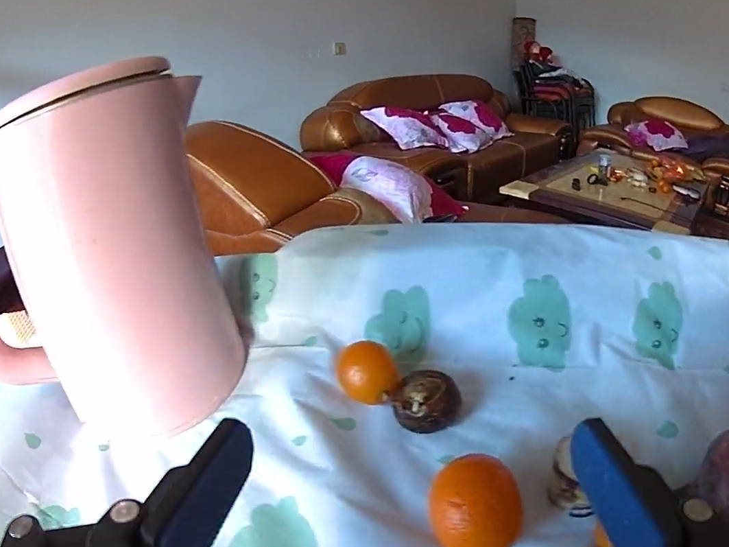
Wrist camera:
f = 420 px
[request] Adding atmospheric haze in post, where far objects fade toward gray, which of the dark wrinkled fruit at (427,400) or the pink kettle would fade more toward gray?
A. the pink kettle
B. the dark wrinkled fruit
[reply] B
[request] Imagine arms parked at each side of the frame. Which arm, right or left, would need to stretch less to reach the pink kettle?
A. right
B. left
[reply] B
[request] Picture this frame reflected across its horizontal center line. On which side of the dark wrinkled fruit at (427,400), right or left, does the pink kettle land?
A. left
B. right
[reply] A
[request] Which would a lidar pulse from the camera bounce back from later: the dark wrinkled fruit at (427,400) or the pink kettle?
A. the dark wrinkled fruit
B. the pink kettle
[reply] A
